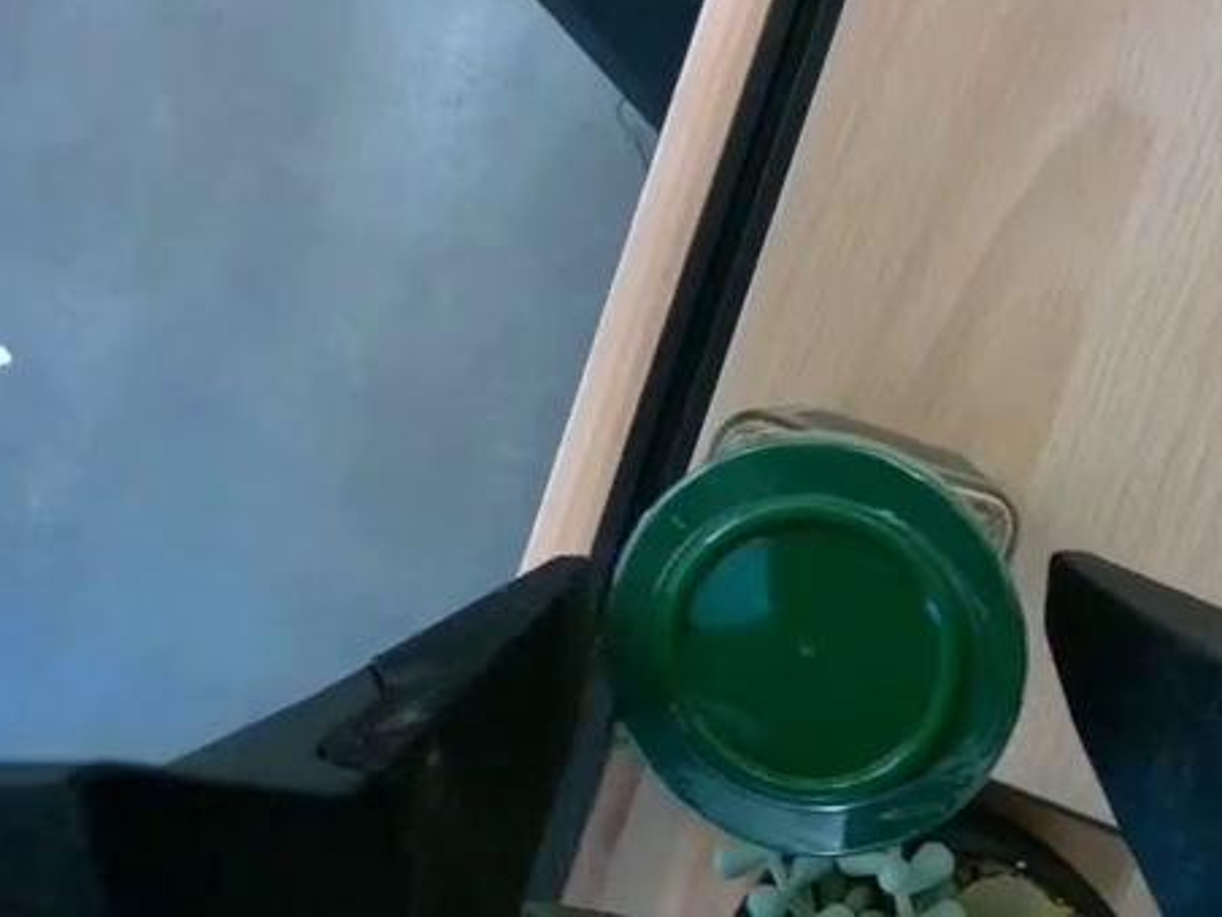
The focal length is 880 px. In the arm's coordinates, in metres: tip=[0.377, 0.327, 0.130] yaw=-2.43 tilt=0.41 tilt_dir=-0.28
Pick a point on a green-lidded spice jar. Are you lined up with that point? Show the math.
Green-lidded spice jar: pixel (812, 650)
Going straight down, the gripper lands at: (811, 590)
Gap right in the picture ~ 0.004 m
Gap up in the picture ~ -0.002 m
Picture right, in the arm's axes = (cos(yaw), sin(yaw)) = (cos(-2.43), sin(-2.43)) = (-0.757, -0.653)
Picture up, in the arm's axes = (-sin(yaw), cos(yaw)) = (0.653, -0.757)
Move = gap right * picture right + gap up * picture up = 0.004 * (-0.757, -0.653) + (-0.002) * (0.653, -0.757) = (-0.004, -0.001) m
Target = tip + move = (0.377, 0.327) + (-0.004, -0.001) = (0.373, 0.326) m
Distance to move = sqrt((-0.004)**2 + (-0.001)**2) = 0.004 m
Lined up (within 0.02 m)? 0.004 < 0.02, so yes
